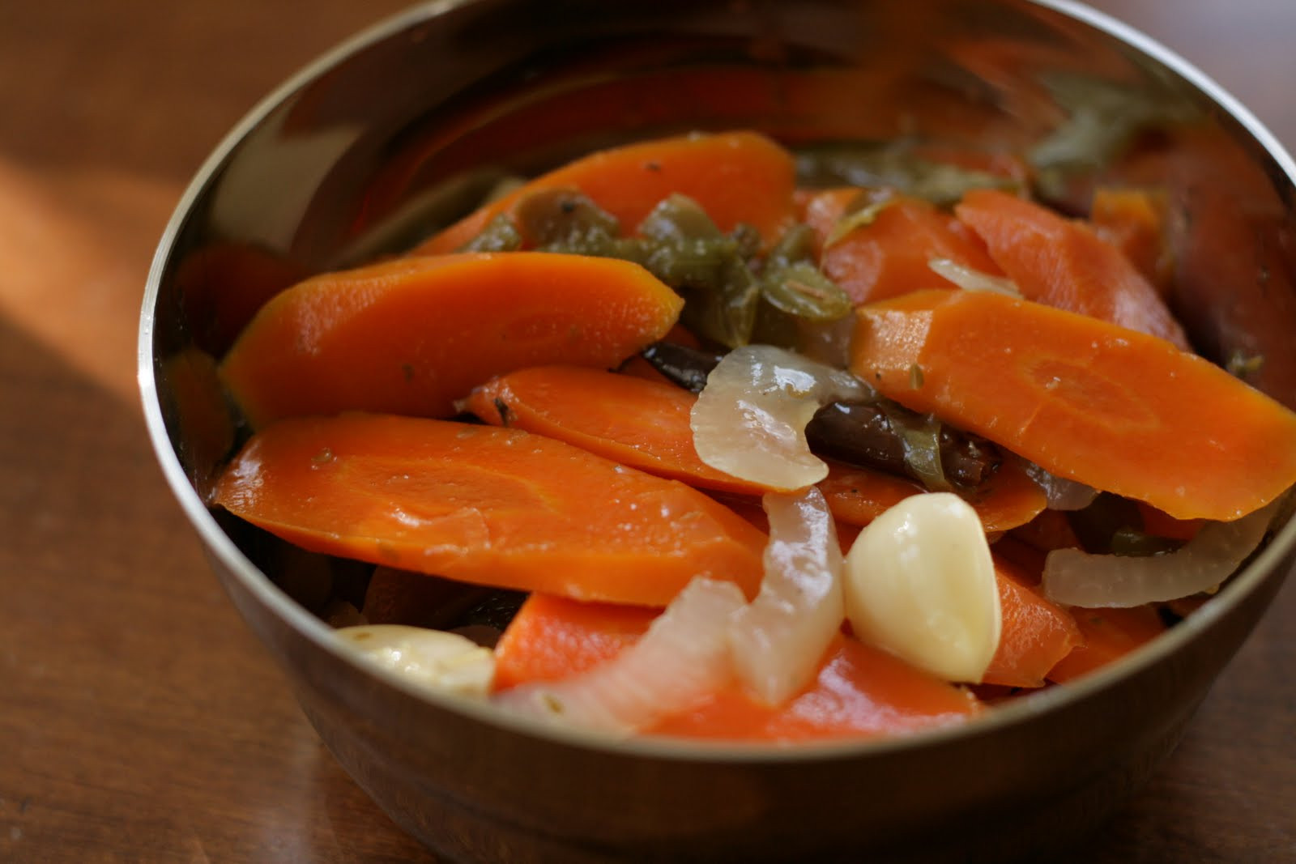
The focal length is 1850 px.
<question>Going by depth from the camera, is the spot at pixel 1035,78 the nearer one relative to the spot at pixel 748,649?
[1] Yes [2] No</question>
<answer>2</answer>
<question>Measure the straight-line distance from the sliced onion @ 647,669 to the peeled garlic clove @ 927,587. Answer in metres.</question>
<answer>0.028 m</answer>
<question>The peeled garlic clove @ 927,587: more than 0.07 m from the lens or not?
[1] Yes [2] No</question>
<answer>1</answer>
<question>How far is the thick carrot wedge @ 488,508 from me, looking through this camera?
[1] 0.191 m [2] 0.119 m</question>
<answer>1</answer>
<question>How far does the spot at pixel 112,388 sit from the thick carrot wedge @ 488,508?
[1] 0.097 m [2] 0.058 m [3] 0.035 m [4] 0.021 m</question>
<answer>1</answer>
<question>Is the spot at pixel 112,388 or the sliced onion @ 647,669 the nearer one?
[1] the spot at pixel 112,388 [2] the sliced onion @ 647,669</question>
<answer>2</answer>
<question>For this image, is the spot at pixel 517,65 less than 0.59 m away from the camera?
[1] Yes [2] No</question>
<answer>1</answer>
